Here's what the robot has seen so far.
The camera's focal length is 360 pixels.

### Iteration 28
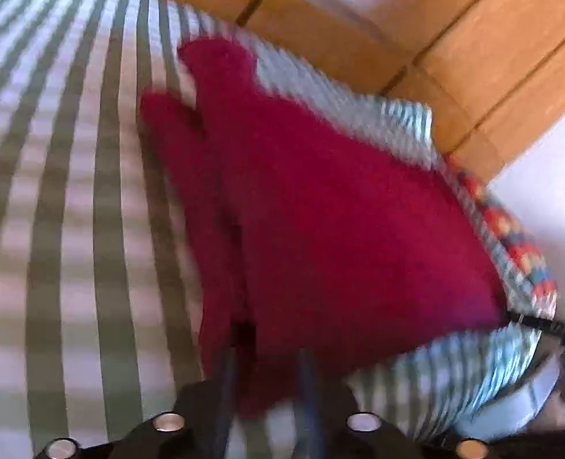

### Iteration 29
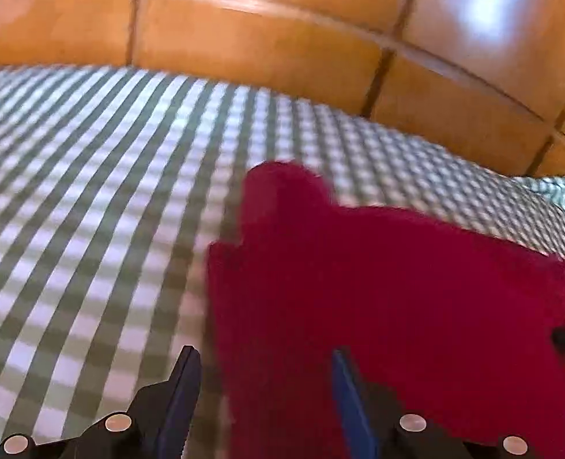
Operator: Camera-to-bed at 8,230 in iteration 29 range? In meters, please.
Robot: 0.200
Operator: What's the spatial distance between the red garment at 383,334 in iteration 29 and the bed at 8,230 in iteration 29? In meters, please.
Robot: 0.263
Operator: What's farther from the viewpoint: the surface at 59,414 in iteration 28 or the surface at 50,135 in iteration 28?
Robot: surface at 50,135 in iteration 28
